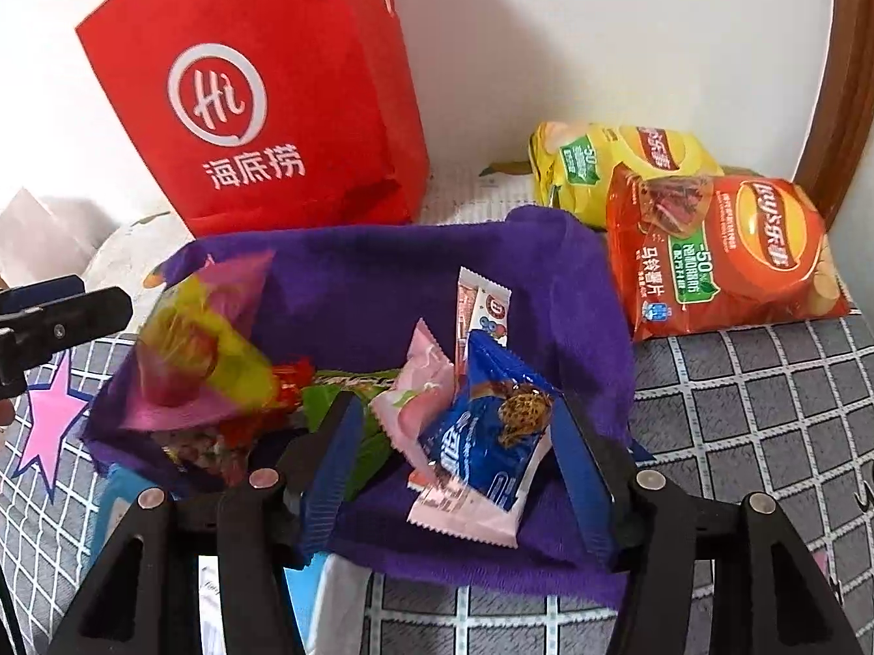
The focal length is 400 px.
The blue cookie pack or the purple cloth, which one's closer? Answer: the blue cookie pack
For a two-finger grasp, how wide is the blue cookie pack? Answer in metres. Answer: roughly 0.039 m
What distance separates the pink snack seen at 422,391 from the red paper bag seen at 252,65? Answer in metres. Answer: roughly 0.219 m
